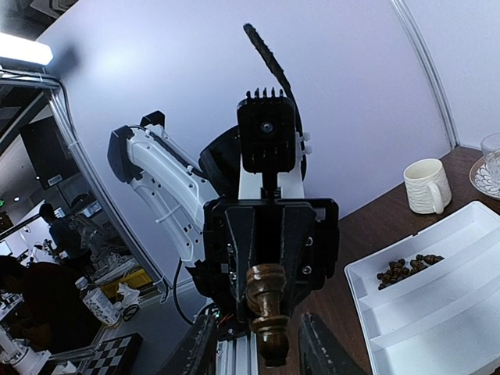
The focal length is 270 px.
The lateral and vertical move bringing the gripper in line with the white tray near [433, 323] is 231 mm to the right and 181 mm down.
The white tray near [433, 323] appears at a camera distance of 257 mm.
